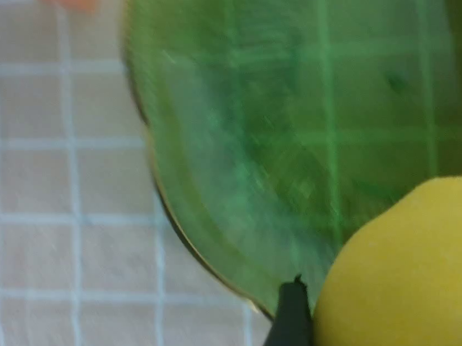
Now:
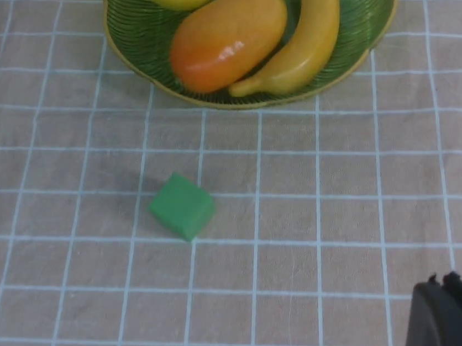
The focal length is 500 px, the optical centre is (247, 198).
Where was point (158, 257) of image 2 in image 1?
out of view
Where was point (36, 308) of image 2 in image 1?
out of view
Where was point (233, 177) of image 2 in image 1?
out of view
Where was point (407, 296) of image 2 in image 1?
out of view
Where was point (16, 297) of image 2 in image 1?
out of view
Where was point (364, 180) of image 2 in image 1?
out of view
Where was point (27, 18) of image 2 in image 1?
[26, 123]
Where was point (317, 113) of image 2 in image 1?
out of view
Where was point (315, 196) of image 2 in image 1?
out of view
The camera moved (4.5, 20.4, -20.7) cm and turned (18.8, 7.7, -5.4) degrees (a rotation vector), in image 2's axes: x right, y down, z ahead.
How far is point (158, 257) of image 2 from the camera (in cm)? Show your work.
Same point in image 1: out of view, so can't triangulate
Depth by eye: about 38.3 cm
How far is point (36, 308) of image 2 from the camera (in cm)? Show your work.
Same point in image 1: out of view, so can't triangulate
Depth by eye: about 37.5 cm
